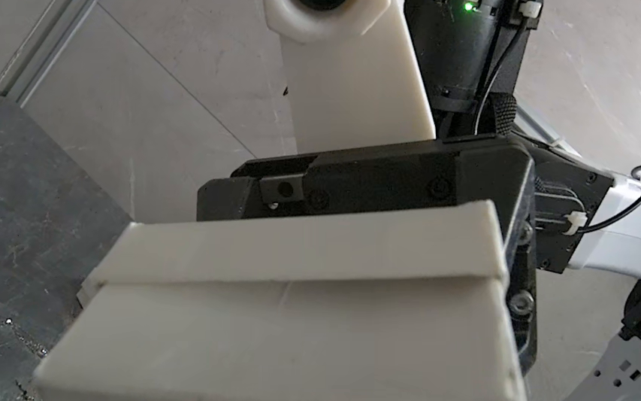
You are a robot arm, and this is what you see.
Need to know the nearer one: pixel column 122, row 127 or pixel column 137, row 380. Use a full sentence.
The nearer to the camera, of pixel column 122, row 127 and pixel column 137, row 380, is pixel column 137, row 380.
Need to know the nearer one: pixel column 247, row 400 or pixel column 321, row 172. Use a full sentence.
The nearer to the camera, of pixel column 247, row 400 and pixel column 321, row 172, is pixel column 247, row 400.
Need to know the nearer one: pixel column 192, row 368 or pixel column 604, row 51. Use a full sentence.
The nearer to the camera, of pixel column 192, row 368 and pixel column 604, row 51, is pixel column 192, row 368.
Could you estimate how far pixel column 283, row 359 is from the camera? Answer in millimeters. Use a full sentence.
Relative to the camera, pixel column 283, row 359 sits at a depth of 66 mm.
